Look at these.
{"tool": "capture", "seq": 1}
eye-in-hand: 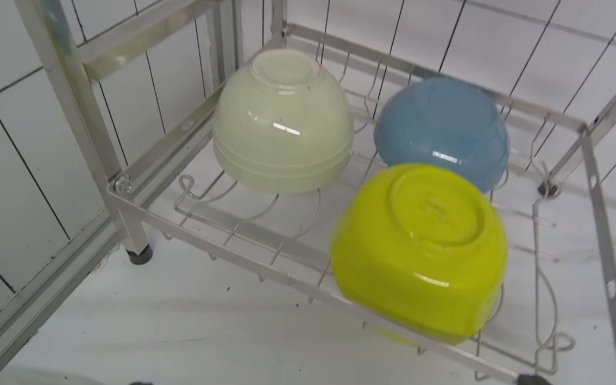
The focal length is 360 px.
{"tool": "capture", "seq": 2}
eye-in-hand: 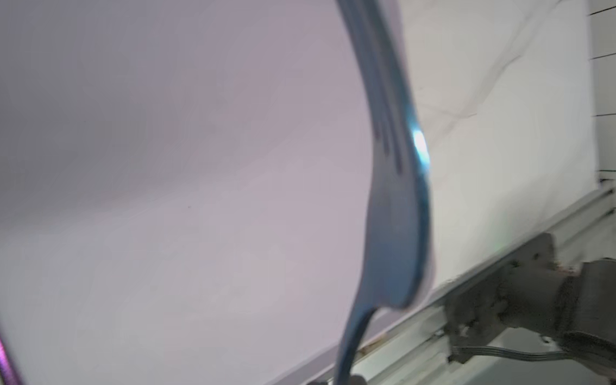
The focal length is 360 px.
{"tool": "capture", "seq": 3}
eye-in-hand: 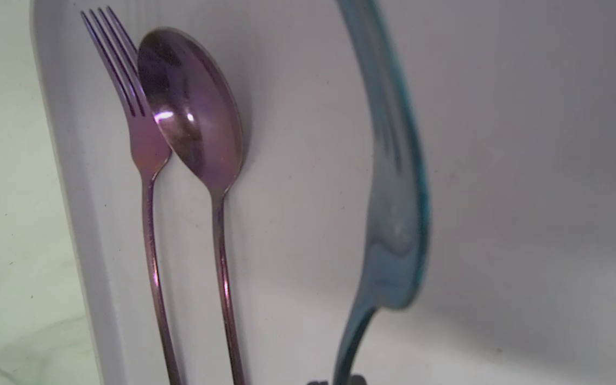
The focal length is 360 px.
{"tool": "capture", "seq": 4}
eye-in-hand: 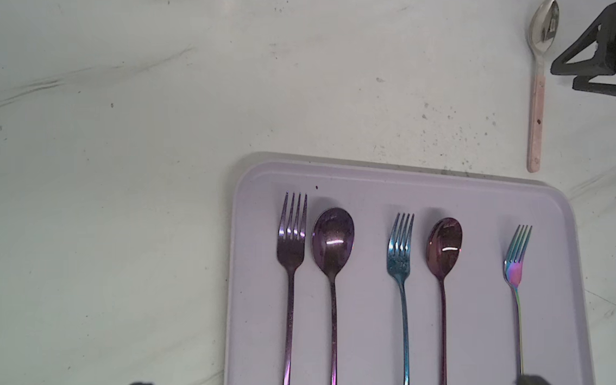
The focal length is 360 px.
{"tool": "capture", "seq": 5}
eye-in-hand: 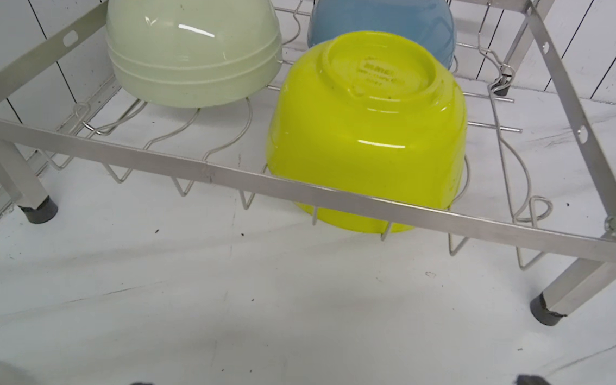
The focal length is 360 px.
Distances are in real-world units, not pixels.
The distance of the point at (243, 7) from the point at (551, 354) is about 0.244 metres.
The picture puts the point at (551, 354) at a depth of 0.191 metres.
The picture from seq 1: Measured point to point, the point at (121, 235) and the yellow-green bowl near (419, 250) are 0.195 metres apart.
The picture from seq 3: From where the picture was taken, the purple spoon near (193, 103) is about 0.112 metres away.
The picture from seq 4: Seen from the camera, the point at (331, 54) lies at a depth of 0.358 metres.
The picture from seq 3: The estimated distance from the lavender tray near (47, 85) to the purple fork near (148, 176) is 0.069 metres.
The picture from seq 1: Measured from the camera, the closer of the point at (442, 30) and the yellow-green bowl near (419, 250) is the yellow-green bowl near (419, 250).
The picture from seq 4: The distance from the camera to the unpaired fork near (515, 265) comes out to 0.385 metres.
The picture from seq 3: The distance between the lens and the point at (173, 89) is 0.112 metres.
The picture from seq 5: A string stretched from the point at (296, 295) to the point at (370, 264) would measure 0.047 metres.
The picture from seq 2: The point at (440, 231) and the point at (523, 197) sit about 0.160 metres from each other.
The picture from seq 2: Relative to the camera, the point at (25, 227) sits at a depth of 0.184 metres.
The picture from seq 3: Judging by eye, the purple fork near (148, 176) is 0.150 metres from the camera.
